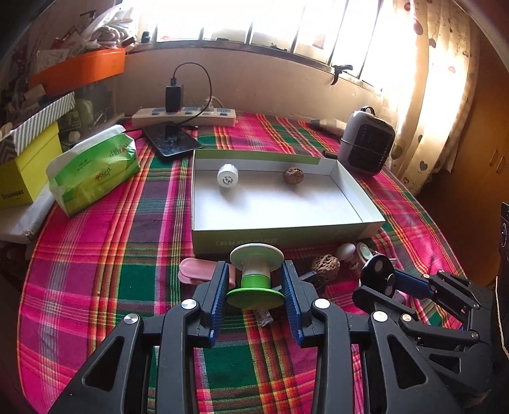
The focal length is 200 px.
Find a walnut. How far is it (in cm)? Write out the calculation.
Location: (292, 175)
Endpoints: (283, 175), (303, 175)
Apparent span = 303 - 283 = 20 px
Physical span ≈ 2.9 cm
Depth = focal length * physical span / apparent span = 200 * 2.9 / 20 = 29.0 cm
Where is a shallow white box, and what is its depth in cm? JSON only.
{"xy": [326, 209], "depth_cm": 26.7}
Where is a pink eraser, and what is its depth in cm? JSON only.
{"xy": [193, 270], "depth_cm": 14.5}
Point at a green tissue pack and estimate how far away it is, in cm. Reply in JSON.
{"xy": [110, 155], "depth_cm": 20.4}
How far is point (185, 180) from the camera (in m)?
0.255
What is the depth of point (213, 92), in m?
0.493
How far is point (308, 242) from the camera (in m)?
0.204
